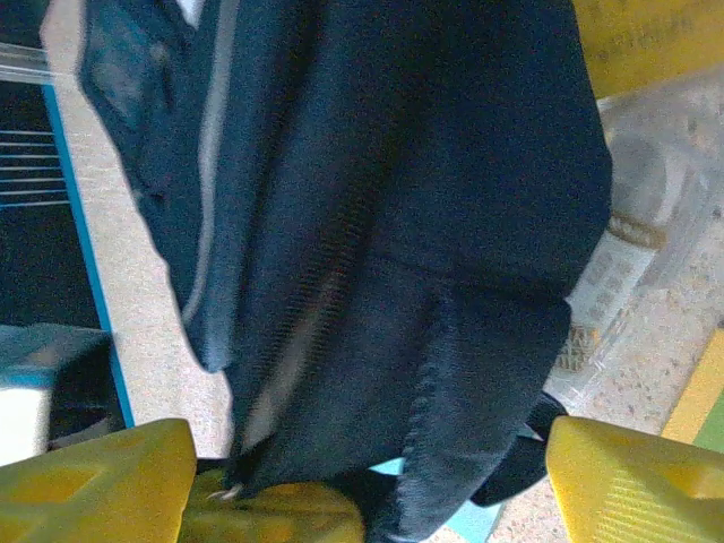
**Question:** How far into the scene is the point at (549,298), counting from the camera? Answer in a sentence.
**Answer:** It's about 11.8 centimetres away.

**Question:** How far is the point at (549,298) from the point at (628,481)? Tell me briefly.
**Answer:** 5.9 centimetres

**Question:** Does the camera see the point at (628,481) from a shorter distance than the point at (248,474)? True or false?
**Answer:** True

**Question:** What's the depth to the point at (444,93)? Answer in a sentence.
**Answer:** That's 10.1 centimetres.

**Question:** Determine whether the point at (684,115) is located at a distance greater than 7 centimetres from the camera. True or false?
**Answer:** True

